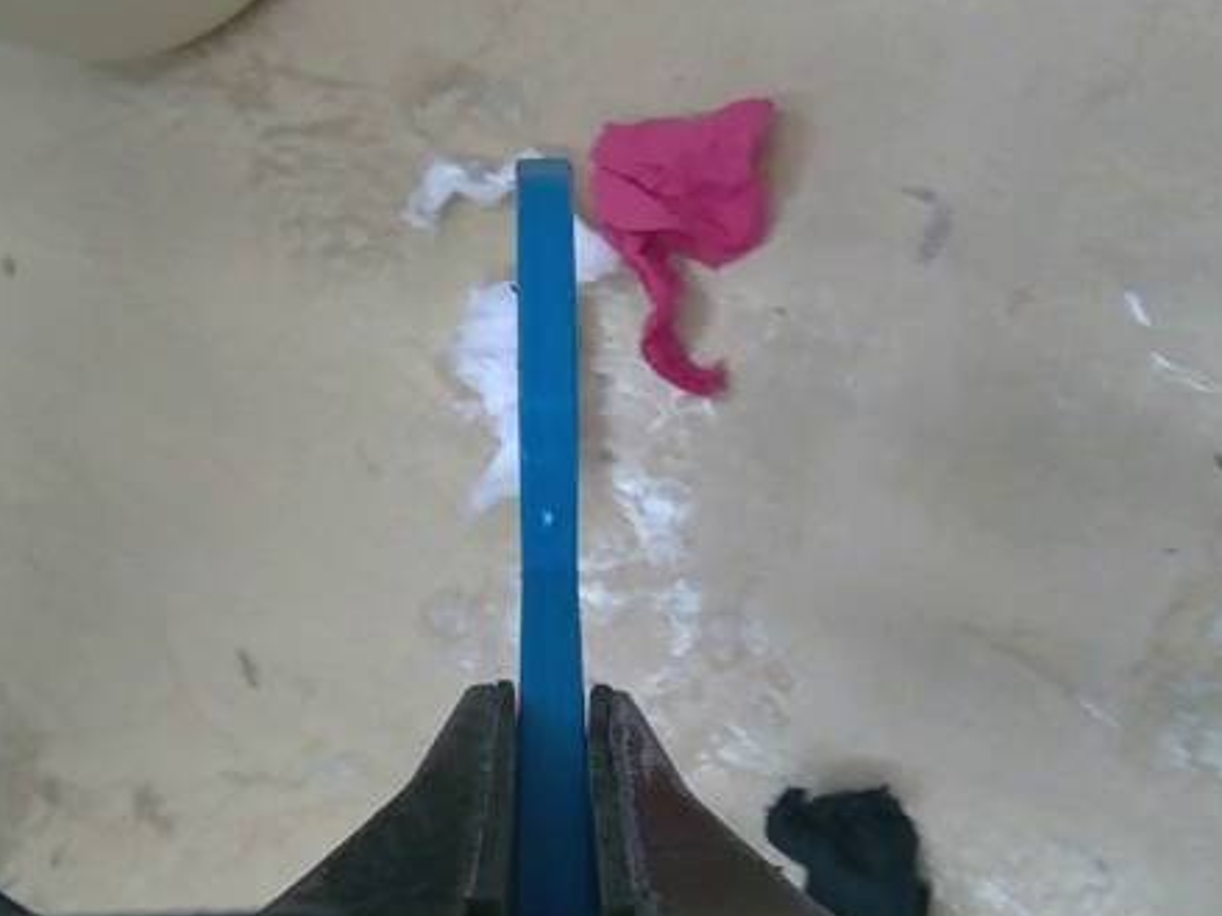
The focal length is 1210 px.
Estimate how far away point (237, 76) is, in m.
0.418
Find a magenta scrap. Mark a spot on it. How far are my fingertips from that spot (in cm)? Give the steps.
Where the fingertips would meet: at (552, 780), depth ≈ 14.8 cm
Magenta scrap: at (686, 201), depth ≈ 33.0 cm
Forward = object depth - fingertip depth = 33.0 - 14.8 = 18.2 cm
Right of the fingertips ≈ 3.4 cm
Down from the fingertips ≈ -12.5 cm
Straight-line distance = √(forward² + right² + down²) = √(18.2² + 3.4² + (-12.5)²) = 22.3 cm
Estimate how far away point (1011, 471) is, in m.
0.307
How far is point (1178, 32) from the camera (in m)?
0.283
